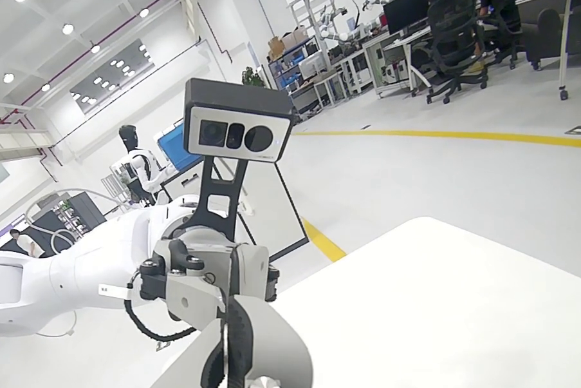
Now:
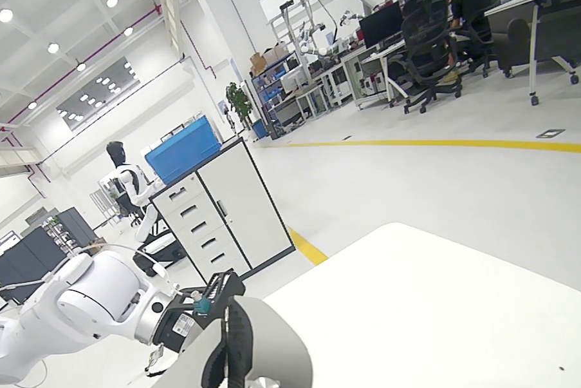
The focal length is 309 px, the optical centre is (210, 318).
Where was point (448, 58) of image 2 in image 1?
[475, 47]
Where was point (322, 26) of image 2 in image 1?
[343, 11]
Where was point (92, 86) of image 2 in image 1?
[106, 68]
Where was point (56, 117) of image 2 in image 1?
[69, 100]
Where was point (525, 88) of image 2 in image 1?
[554, 82]
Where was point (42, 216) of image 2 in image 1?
[53, 200]
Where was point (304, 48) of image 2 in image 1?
[324, 32]
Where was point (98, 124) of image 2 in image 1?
[111, 108]
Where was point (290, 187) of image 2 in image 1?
[305, 177]
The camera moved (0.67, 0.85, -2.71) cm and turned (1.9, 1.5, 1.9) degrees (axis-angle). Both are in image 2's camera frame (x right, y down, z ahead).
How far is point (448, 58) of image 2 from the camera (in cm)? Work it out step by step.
Match in image 1: (475, 47)
Lens distortion: too large to triangulate
Depth ≈ 299.6 cm
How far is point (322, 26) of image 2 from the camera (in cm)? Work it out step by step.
Match in image 1: (343, 11)
Lens distortion: too large to triangulate
Depth ≈ 473.8 cm
